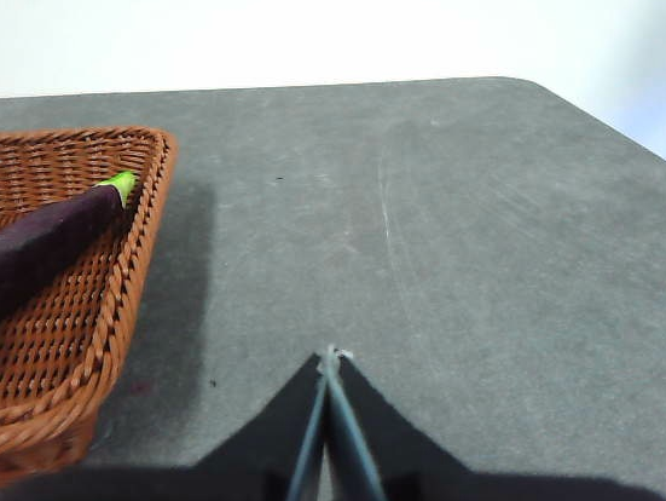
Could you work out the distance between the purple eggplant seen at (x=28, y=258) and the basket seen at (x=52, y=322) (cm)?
The distance of the purple eggplant seen at (x=28, y=258) from the basket seen at (x=52, y=322) is about 3.8 cm.
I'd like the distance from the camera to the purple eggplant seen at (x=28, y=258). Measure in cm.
The purple eggplant seen at (x=28, y=258) has a depth from the camera of 30.2 cm.
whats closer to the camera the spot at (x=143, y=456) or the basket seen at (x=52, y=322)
Of the spot at (x=143, y=456) and the basket seen at (x=52, y=322), the shallower in depth is the spot at (x=143, y=456).
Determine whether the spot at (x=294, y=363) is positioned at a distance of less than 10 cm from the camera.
no
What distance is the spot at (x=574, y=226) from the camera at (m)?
The range from the camera to the spot at (x=574, y=226) is 0.423 m.
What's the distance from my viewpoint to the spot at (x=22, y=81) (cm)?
The distance from the camera to the spot at (x=22, y=81) is 66.4 cm.
